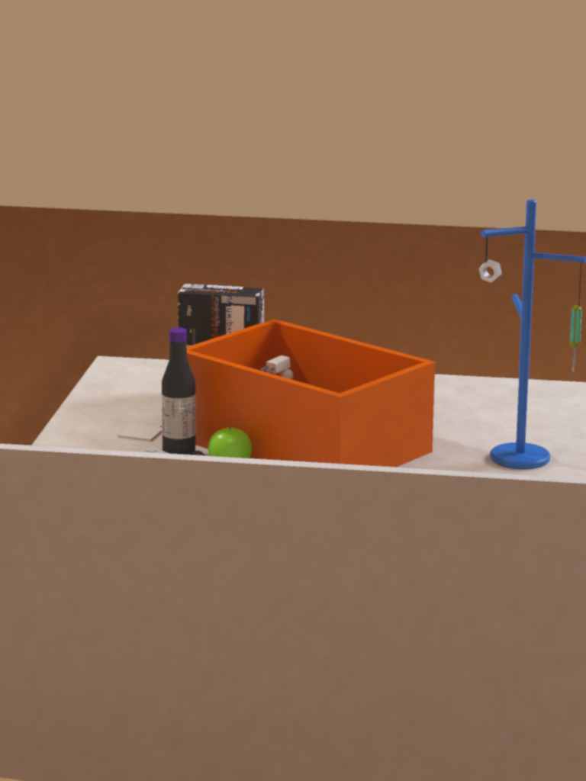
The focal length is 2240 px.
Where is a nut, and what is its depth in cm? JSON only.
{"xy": [495, 268], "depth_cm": 379.2}
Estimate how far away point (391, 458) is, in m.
3.91
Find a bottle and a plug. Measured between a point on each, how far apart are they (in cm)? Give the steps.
Bottle: pixel (178, 399), depth ≈ 391.2 cm
Plug: pixel (277, 364), depth ≈ 406.7 cm
Difference across the image ≈ 18.2 cm
Depth difference = 406.7 - 391.2 = 15.5 cm
Straight-line distance = √(difference across the image² + depth difference²) = √(18.2² + 15.5²) = 23.9 cm
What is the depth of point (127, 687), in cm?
350.8
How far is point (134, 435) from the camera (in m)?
4.05
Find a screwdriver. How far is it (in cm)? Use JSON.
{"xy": [575, 330], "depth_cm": 384.4}
